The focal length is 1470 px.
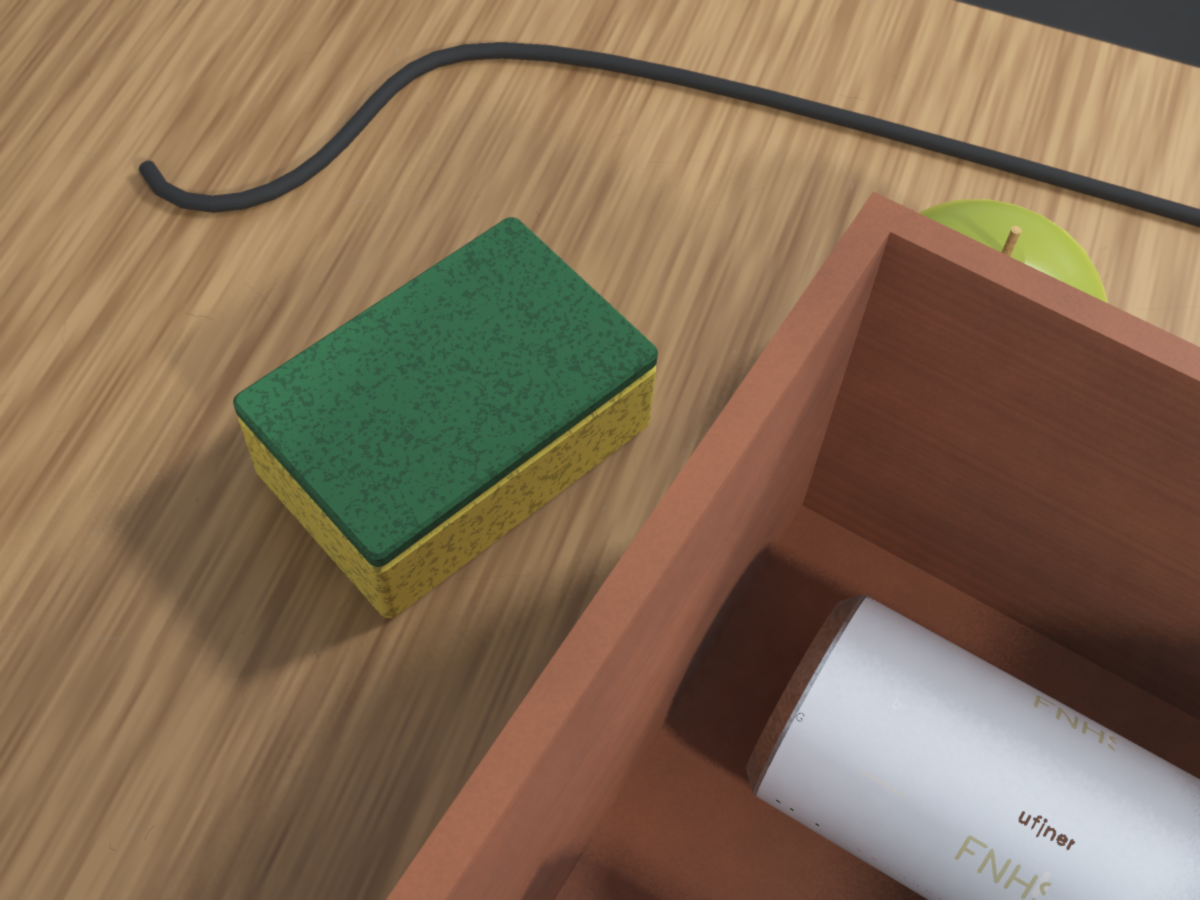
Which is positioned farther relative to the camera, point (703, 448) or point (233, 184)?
point (233, 184)

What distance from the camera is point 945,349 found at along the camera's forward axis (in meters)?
0.317

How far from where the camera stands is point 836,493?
0.385 meters

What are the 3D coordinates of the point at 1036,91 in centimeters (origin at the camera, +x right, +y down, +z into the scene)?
(14.4, -11.8, 48.5)

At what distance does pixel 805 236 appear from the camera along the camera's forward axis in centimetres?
45.0

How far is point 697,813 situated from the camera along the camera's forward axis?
13.99 inches

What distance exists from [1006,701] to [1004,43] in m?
0.265

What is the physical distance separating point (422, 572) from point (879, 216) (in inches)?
5.80

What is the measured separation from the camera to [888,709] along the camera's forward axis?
1.033 ft

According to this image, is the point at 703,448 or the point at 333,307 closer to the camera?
the point at 703,448

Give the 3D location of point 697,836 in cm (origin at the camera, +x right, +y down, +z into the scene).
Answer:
(2.3, 9.3, 35.3)

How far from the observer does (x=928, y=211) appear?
0.387 m

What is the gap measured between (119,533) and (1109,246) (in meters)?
0.303

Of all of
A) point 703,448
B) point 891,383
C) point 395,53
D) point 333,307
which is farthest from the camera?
point 395,53

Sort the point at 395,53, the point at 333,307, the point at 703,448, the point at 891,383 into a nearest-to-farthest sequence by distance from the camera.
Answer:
the point at 703,448 < the point at 891,383 < the point at 333,307 < the point at 395,53

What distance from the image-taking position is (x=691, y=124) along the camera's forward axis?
1.549ft

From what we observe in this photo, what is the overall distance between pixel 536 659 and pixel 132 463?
0.409ft

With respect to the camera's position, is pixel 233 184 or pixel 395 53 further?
pixel 395 53

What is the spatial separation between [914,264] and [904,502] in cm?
8.7

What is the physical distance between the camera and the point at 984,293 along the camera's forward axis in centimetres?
29.7

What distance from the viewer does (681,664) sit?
340 mm

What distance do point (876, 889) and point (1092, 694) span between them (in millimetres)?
78

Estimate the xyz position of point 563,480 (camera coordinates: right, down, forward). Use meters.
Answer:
(-0.010, 0.008, 0.396)
